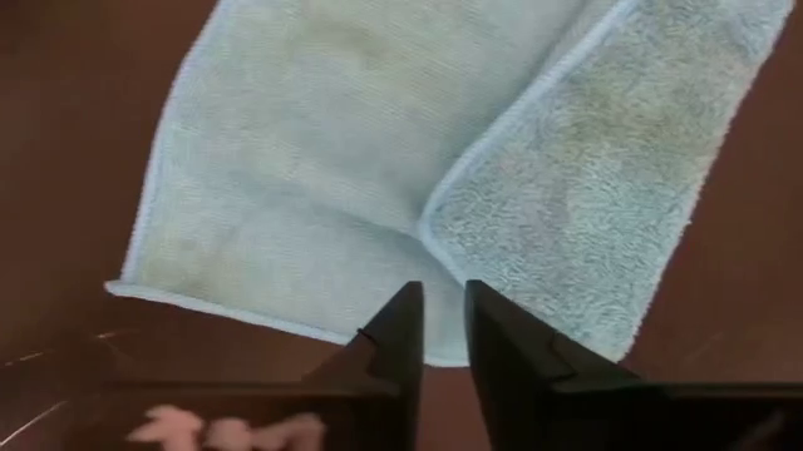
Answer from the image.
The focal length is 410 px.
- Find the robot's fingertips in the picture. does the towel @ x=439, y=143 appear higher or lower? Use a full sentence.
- In the picture, the towel @ x=439, y=143 appears higher than the robot's fingertips.
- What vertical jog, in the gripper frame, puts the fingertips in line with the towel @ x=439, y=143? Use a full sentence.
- The TCP, moving up or down in the gripper's frame to center on the towel @ x=439, y=143, needs to go 3 centimeters up.
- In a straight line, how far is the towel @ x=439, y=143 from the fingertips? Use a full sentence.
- The gap between the jaw tips and the towel is about 8 centimeters.
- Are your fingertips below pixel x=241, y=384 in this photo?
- No.
